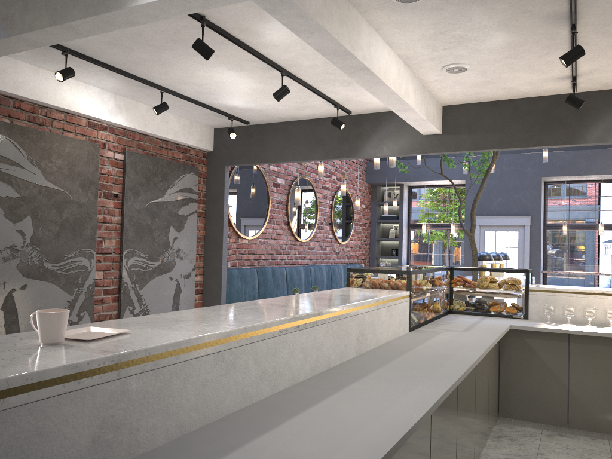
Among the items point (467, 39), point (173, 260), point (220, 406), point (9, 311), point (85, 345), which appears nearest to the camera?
point (85, 345)

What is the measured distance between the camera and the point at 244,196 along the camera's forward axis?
781 centimetres

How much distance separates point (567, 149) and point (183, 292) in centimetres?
871

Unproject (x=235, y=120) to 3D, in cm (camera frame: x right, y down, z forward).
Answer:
(-87, -141, 653)

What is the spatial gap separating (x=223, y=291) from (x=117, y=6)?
177 inches

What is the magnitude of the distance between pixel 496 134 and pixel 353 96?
150 centimetres

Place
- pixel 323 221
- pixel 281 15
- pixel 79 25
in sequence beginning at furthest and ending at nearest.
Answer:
pixel 323 221 → pixel 79 25 → pixel 281 15

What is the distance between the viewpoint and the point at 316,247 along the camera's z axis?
32.9ft

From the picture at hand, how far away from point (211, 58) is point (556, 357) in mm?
3751

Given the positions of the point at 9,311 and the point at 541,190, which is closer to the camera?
the point at 9,311

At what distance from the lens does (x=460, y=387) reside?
3020 mm

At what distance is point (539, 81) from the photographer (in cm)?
477

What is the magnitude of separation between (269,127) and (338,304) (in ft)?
13.8

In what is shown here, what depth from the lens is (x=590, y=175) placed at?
10.3 metres

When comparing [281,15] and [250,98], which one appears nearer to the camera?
[281,15]

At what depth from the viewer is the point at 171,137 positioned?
6274mm

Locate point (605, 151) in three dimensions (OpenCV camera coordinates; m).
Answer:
(5.74, -1.59, 10.15)

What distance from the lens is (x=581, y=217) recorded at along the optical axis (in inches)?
432

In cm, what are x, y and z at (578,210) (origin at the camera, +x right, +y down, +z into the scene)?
(565, -51, 1101)

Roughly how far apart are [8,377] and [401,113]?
4.23m

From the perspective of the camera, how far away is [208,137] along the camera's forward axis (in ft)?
22.7

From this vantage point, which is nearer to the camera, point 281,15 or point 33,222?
point 281,15

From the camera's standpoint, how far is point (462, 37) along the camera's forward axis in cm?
383
